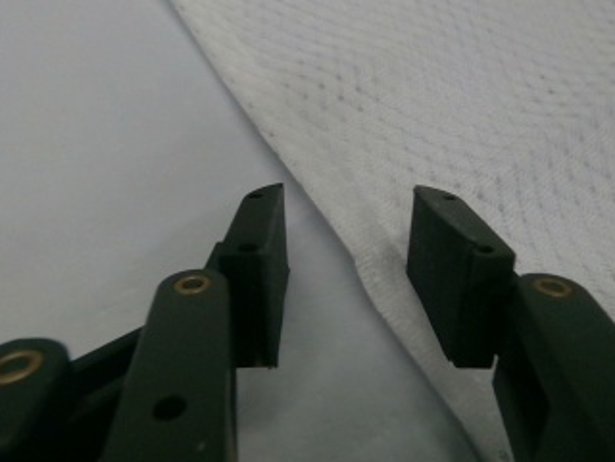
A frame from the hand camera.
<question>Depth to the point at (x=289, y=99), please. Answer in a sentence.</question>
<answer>The depth is 13.8 centimetres.</answer>
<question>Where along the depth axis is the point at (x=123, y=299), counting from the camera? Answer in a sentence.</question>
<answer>It's roughly 11.0 centimetres from the lens.</answer>
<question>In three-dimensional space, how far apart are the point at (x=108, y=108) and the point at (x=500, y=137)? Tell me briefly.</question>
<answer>12.7 centimetres or so.</answer>
